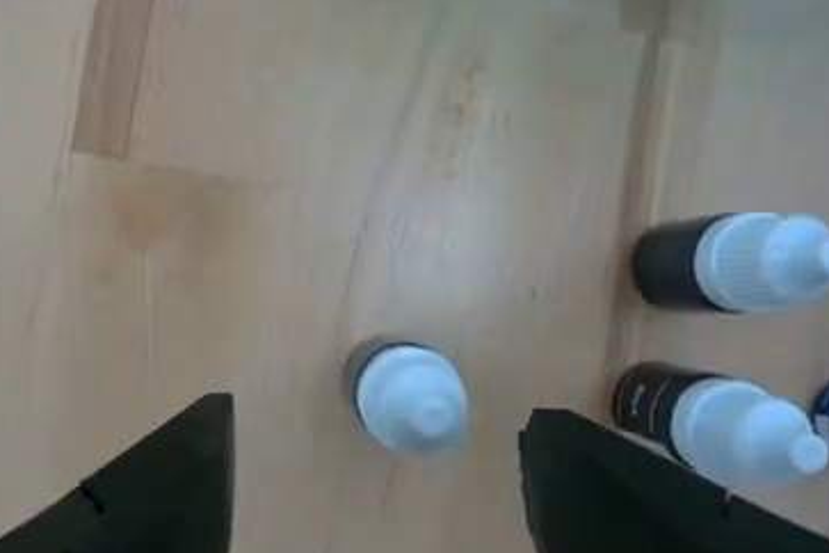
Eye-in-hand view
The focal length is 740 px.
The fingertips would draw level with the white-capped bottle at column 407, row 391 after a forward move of 0.007 m.
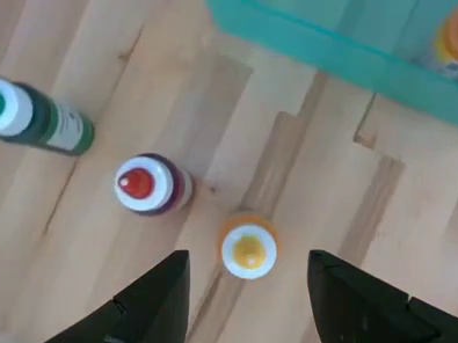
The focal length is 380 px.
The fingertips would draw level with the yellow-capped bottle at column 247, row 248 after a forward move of 0.066 m.
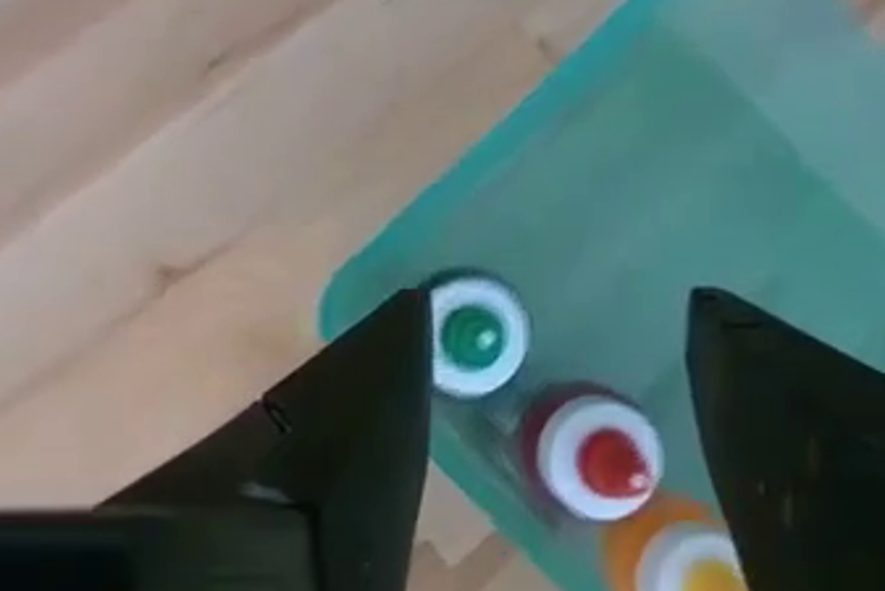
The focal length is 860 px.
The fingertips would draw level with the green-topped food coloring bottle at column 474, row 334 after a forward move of 0.077 m.
